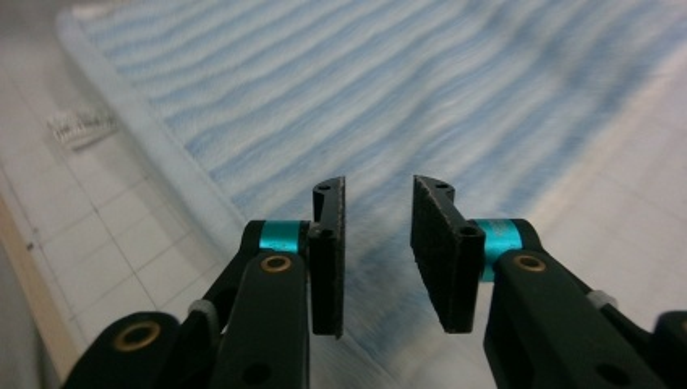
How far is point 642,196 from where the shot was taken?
14.3 centimetres

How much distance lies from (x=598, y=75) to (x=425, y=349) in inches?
6.67

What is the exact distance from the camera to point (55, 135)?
175mm

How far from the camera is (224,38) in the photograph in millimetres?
212

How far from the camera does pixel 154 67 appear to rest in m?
0.200

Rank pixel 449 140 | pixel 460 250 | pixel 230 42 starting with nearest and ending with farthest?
pixel 460 250
pixel 449 140
pixel 230 42

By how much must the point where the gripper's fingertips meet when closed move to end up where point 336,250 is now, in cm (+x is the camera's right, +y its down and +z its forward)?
(-1.0, 0.5, -3.7)

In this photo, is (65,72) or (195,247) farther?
(65,72)

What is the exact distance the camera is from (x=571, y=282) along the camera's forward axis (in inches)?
2.32

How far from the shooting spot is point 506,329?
0.198 feet

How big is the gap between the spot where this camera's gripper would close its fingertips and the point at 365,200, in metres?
0.034

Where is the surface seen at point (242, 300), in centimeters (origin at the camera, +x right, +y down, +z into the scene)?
(-1.7, 1.8, 6.0)

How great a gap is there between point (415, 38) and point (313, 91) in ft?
0.236

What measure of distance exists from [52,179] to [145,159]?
4.2 centimetres

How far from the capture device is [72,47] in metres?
0.215

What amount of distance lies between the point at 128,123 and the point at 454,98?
0.165m

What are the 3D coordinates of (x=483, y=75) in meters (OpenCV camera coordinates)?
(0.074, -0.063, 0.185)

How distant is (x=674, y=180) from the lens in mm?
146

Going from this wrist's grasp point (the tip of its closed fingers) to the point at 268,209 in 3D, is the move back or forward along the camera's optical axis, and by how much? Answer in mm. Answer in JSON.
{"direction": "forward", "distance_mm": 33}

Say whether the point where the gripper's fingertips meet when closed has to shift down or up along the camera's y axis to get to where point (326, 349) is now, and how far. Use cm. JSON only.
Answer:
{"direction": "down", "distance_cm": 4.5}

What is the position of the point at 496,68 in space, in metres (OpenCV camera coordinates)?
(0.082, -0.067, 0.187)

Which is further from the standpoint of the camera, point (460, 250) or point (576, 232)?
point (576, 232)

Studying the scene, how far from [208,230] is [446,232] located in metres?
0.102

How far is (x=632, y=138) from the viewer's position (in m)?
0.159

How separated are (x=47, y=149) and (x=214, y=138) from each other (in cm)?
8.3

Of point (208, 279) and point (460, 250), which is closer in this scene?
point (460, 250)

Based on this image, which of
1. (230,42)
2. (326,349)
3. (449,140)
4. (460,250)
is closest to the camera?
(460,250)
